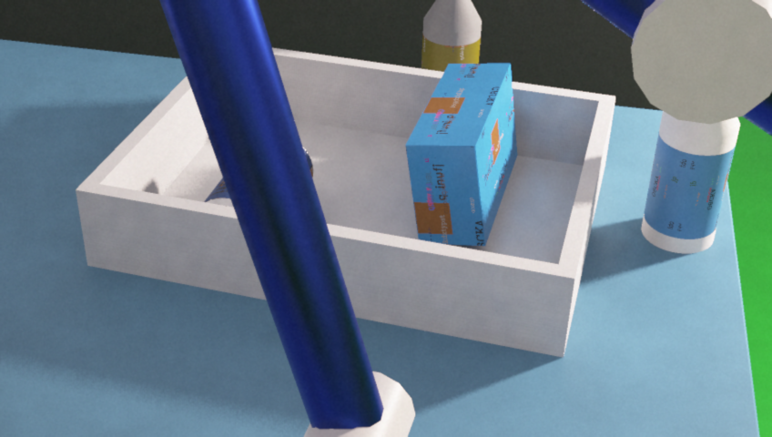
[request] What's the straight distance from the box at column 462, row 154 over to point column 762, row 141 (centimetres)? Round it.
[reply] 188 centimetres.
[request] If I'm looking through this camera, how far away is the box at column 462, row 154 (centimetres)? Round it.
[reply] 89 centimetres.
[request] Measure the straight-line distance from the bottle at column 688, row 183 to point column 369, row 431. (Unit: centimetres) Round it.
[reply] 45 centimetres.
